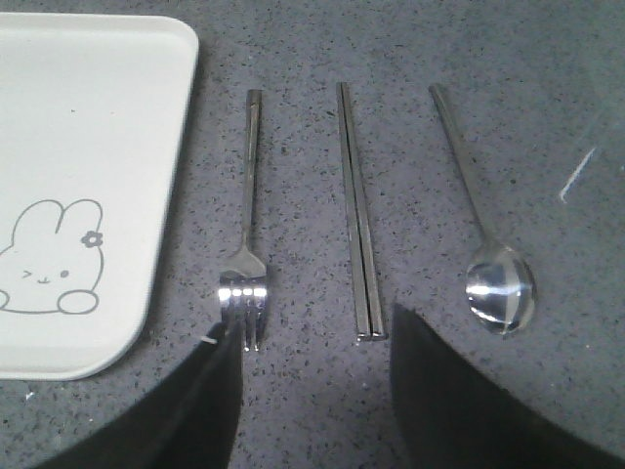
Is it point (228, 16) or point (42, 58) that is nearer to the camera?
point (42, 58)

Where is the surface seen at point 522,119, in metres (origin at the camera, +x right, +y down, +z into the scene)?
(0.145, -0.070, 0.328)

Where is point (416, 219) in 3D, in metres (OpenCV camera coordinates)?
(0.063, -0.002, 0.283)

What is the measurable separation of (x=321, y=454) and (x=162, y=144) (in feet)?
0.676

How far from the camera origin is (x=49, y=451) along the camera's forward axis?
0.214 m

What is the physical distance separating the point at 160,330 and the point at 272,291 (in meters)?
0.060

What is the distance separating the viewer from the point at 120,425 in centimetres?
7.2

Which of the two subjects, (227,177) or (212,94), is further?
(212,94)

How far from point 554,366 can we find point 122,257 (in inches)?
9.06

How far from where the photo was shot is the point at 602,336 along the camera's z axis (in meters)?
0.247

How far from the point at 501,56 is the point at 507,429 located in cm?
35.3

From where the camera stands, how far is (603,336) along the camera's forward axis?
247 millimetres

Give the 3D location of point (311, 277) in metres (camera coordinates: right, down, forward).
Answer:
(0.001, 0.030, 0.262)

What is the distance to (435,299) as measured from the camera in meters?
0.256

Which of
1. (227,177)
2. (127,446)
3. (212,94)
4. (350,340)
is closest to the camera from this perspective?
(127,446)

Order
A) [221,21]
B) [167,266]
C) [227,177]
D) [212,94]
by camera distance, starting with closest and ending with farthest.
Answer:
[167,266]
[227,177]
[212,94]
[221,21]

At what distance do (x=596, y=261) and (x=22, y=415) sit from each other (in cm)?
30.2

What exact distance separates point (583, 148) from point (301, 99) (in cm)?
18.9

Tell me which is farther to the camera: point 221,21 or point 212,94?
point 221,21

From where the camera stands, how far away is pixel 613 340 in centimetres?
24.6

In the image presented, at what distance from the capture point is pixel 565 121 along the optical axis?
32.8 centimetres

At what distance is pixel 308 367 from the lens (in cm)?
23.6

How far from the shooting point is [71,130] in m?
0.315
